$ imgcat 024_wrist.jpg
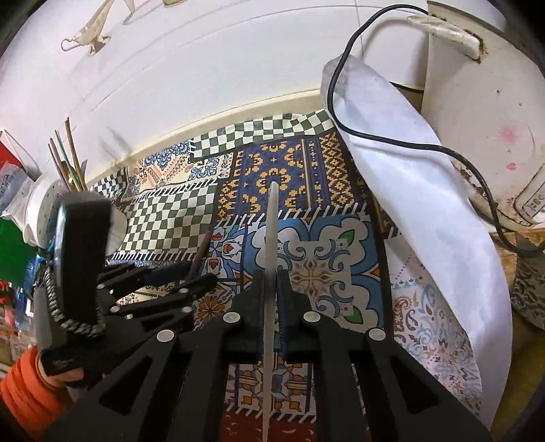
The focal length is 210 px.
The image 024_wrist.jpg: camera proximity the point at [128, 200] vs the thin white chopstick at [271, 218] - the thin white chopstick at [271, 218]
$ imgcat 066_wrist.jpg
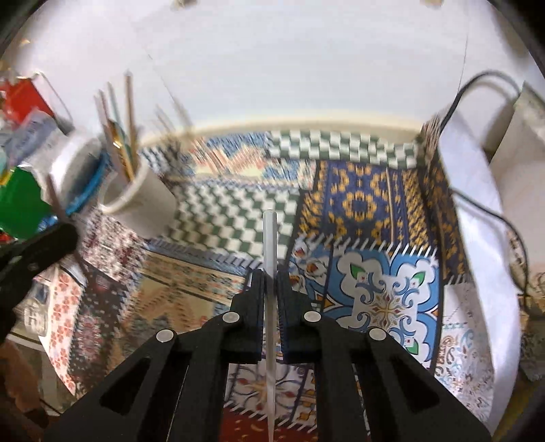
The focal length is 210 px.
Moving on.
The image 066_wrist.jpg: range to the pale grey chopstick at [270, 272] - 4.7 inches
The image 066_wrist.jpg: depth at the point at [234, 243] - 9.8 inches
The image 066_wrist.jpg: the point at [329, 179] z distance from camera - 10.3 inches
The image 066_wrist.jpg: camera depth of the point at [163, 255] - 10.4 inches
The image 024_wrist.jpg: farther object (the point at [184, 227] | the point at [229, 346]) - the point at [184, 227]
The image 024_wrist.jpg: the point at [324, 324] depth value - 2.8 inches
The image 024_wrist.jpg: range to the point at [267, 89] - 10.2 inches
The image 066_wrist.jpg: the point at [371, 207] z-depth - 9.1 inches
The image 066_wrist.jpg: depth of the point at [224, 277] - 9.0 inches
